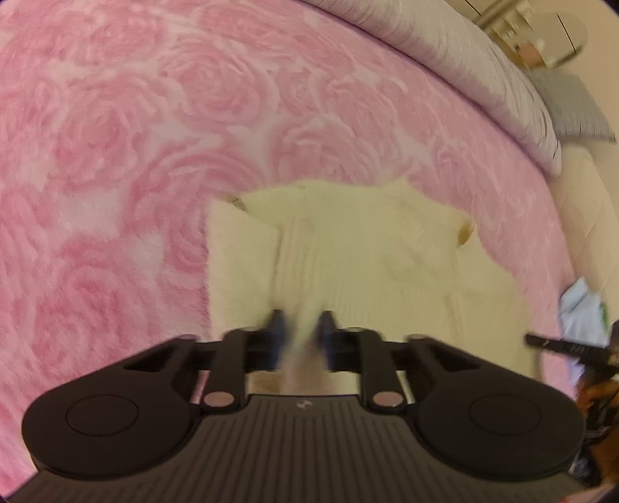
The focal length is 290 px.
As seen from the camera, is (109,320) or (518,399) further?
(109,320)

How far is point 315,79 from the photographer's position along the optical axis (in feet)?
0.993

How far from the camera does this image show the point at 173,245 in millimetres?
173

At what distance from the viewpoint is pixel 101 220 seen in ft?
0.500

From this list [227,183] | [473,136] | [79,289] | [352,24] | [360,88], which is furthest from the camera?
[473,136]

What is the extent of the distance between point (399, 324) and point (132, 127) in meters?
0.261

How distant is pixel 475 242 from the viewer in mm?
306

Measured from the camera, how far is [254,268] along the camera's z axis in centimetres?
17.0

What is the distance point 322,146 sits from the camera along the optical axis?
0.267 meters

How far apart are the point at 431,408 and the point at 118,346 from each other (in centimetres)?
16.0

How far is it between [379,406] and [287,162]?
0.701 feet

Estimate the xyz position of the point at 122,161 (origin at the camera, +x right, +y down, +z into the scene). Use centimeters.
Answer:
(-13.0, -6.0, 17.0)

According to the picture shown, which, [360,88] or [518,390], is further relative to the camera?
[360,88]

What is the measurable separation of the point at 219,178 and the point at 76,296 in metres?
0.131

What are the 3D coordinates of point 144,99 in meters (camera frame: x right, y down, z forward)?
(-0.134, -0.123, 0.193)

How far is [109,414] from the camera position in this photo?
1.82 inches

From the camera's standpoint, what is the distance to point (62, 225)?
0.450ft

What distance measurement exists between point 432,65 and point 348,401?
672mm

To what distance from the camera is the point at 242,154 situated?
22.1cm

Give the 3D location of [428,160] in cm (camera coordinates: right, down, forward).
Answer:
(17.1, -11.9, 36.3)

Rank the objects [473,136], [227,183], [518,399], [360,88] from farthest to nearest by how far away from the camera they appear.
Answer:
[473,136] > [360,88] > [227,183] > [518,399]

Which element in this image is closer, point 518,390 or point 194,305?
point 518,390

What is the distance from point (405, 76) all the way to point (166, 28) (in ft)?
1.328
